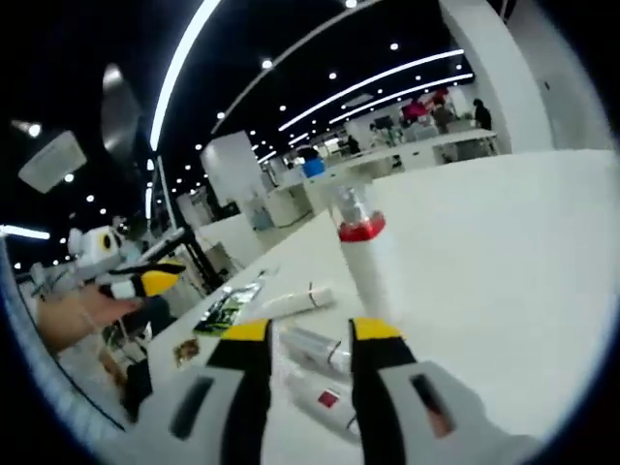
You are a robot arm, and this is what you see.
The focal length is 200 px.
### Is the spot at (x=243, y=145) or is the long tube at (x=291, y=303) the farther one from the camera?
the spot at (x=243, y=145)

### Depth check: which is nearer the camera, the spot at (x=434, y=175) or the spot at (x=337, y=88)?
the spot at (x=434, y=175)

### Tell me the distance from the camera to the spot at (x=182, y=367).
around 0.8 feet

